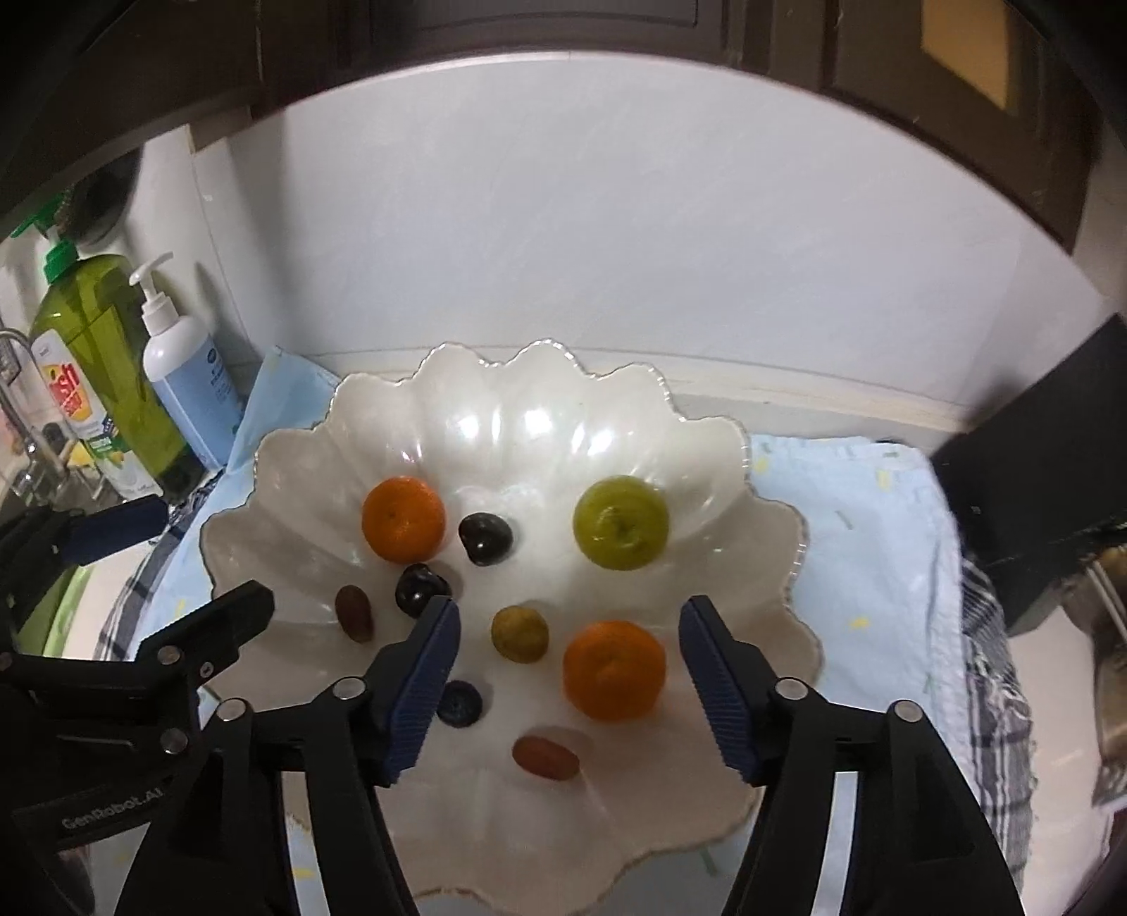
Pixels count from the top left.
Q1. Which is more likely to get stuck when fed through a small hole, the green fruit at [620, 523] or the brownish-yellow round fruit at [518, 631]?
A1. the green fruit

Q2. Should someone behind the camera, looking the same way, grab the white-blue pump bottle at [213, 428] with their right or left hand to avoid reaching across their body?
A2. left

Q3. If the white-blue pump bottle at [213, 428] started tipping sideways toward the green fruit at [620, 523], which side of the white-blue pump bottle at [213, 428], left or right as the camera sees it, would need a brace?
A3. right

Q4. If each had a box made to fit it snugly and you swapped their boxes, which would rattle around loosely, the brownish-yellow round fruit at [518, 631] or the green fruit at [620, 523]?
A4. the brownish-yellow round fruit

